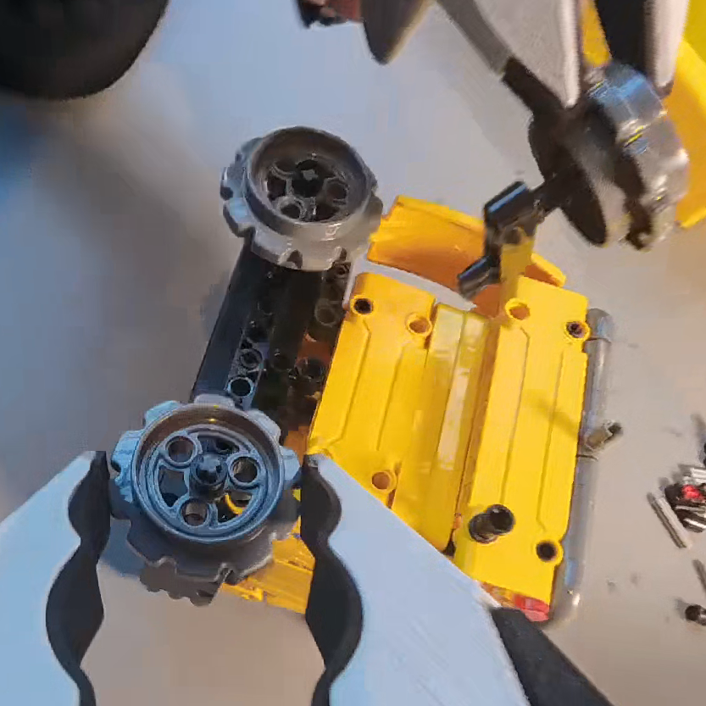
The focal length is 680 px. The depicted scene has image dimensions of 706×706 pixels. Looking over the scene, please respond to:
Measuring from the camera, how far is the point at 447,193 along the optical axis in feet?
1.15

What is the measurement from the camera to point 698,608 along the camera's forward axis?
29.4cm

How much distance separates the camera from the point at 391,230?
0.22m

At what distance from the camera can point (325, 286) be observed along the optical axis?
8.06 inches

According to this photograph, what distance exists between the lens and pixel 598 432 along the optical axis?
0.19 meters

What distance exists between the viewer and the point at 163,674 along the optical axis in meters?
0.20

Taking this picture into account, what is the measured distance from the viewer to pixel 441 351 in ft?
0.65

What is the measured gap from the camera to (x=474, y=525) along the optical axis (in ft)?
0.53
